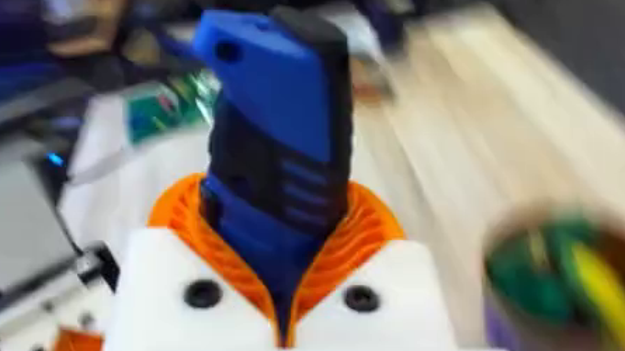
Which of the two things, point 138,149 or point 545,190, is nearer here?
point 545,190

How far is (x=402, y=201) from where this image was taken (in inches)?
24.14

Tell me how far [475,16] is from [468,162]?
1.254 ft

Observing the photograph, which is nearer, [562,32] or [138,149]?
[138,149]

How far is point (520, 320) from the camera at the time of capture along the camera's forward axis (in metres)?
0.409

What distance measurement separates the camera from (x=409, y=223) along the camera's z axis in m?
0.588

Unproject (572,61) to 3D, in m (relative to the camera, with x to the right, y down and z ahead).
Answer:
(1.117, -0.498, 2.295)

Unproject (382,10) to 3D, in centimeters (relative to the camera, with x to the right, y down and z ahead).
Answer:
(11.8, -28.2, 88.0)

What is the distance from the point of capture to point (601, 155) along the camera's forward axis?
61.4 cm

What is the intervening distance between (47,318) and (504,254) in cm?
35.2

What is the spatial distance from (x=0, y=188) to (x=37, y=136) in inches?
1.75

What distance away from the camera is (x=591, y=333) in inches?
15.61

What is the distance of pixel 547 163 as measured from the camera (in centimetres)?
61.9

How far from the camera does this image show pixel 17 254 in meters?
0.359

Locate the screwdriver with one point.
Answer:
[280,125]

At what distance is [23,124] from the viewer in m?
0.341

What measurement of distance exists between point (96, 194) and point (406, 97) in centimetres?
47.6

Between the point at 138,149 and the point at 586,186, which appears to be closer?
the point at 586,186
